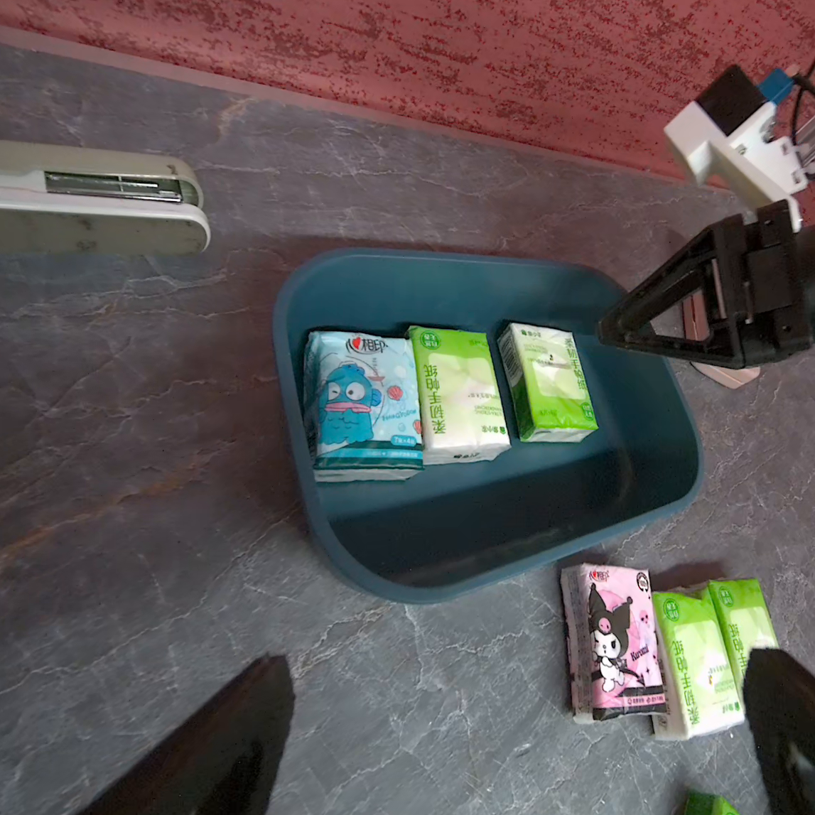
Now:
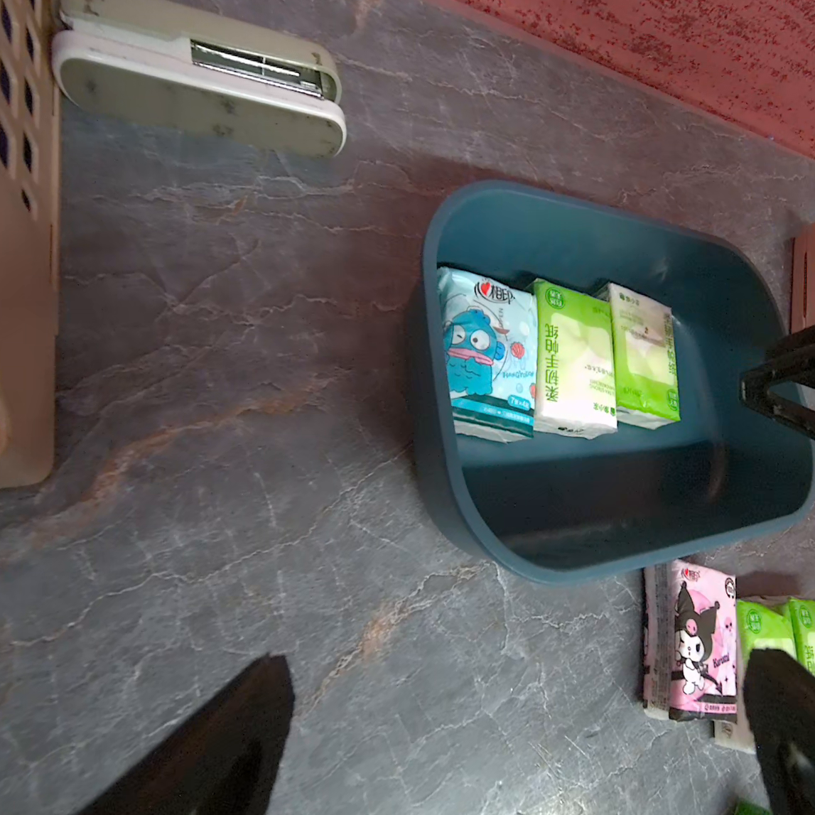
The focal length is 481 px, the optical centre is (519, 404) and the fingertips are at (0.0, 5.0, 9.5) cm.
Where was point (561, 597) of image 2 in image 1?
[476, 622]
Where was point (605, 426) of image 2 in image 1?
[499, 445]
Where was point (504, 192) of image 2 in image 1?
[355, 256]
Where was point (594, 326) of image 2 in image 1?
[473, 357]
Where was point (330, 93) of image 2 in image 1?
[191, 197]
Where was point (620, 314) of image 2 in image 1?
[525, 348]
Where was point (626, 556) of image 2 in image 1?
[514, 561]
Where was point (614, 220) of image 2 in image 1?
[479, 264]
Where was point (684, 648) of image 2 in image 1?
[600, 648]
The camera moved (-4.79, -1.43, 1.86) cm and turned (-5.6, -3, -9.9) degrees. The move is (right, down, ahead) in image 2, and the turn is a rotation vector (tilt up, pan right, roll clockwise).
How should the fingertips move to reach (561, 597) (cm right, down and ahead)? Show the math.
Match in image 1: (476, 622)
Lens distortion: small
Without the rotation = (476, 622) rotated by (5.6, 3, 9.9) degrees = (471, 559)
Disparity in x = 471 - 561 = -90 px
Pixels from centre = 471 - 519 = -48 px
Depth = (focal length · move right - pixels from centre · move ahead) / disparity = (481 · (-4.79) - (-48) · 1.86) / (-90) = (-2303.99 - (-89.28)) / (-90) = -2214.71 / (-90) = 24.6 cm
Right of the camera ≈ 2.1 cm
Down from the camera ≈ 9.2 cm
From the fingertips = (right, down, depth) - fingertips = (2.1, 9.2, 24.6) - (0.0, 5.0, 9.5) = (2.1, 4.2, 15.1) cm
Would the fingertips close on that exact spot? no
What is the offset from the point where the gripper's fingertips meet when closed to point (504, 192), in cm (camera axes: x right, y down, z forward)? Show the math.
Match in image 1: (355, 256)
Lens distortion: small
Without the rotation = (355, 256) rotated by (5.6, 3, 9.9) degrees = (409, 181)
Disparity in x = 409 - 504 = -95 px
Pixels from centre = 409 - 519 = -110 px
Depth = (focal length · move right - pixels from centre · move ahead) / disparity = (481 · (-4.79) - (-110) · 1.86) / (-95) = (-2303.99 - (-204.6)) / (-95) = -2099.39 / (-95) = 22.1 cm
Right of the camera ≈ -0.7 cm
Down from the camera ≈ -9.2 cm
From the fingertips = (right, down, depth) - fingertips = (-0.7, -9.2, 22.1) - (0.0, 5.0, 9.5) = (-0.7, -14.2, 12.6) cm
Would the fingertips close on that exact spot? no
